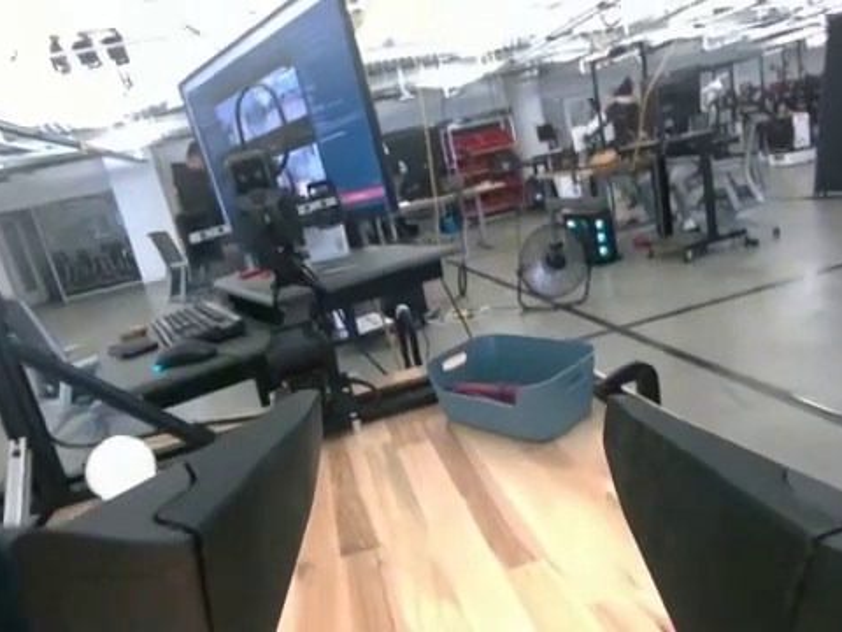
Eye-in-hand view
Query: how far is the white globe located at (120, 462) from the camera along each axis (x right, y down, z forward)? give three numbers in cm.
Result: (-26.7, 13.2, 51.7)
